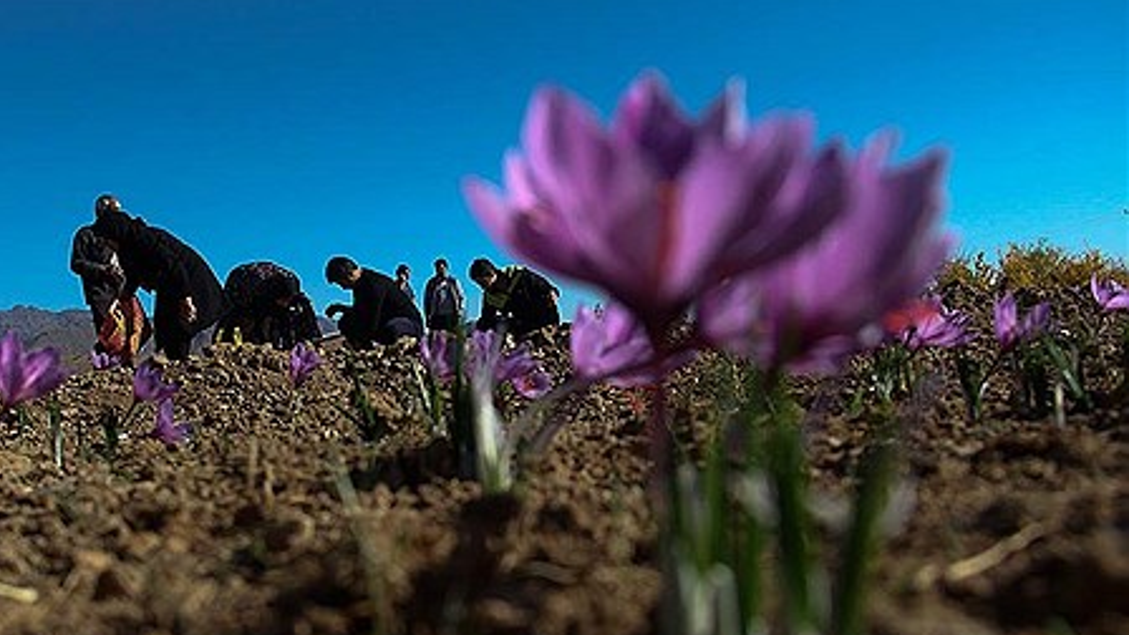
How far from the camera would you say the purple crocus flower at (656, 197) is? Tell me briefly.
29.9 cm or so.
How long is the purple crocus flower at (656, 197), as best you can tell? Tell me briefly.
Roughly 6.5 cm at its longest.
